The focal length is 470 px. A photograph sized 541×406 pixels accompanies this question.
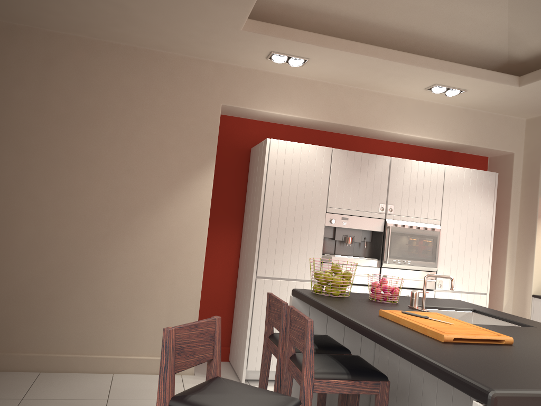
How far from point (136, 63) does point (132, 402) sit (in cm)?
294

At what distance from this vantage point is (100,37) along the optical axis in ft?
13.9

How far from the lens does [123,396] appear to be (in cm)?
372

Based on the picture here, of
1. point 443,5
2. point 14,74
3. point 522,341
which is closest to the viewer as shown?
point 522,341

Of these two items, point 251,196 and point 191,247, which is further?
point 251,196

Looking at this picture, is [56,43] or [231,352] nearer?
[56,43]

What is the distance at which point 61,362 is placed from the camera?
411 centimetres

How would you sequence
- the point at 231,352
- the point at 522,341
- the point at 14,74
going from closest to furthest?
1. the point at 522,341
2. the point at 14,74
3. the point at 231,352

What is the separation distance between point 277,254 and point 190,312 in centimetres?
100

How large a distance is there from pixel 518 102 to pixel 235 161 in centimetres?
303

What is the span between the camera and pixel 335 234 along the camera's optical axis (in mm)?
4647

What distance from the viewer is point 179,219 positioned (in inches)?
175

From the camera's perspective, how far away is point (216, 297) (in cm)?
493

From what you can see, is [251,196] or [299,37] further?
[251,196]

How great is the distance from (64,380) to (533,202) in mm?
5053

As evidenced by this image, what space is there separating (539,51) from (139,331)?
444cm

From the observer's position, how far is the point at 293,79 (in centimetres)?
476

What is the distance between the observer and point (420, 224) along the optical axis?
4.72 meters

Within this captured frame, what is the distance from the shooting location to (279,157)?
4379mm

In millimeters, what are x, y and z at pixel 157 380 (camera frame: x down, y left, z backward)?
(1596, 1002, -4142)

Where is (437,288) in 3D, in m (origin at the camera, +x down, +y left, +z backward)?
(0.90, -1.70, -4.76)

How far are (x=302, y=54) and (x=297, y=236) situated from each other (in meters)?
1.66

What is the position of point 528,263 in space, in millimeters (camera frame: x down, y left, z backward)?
(694, -2855, -5182)
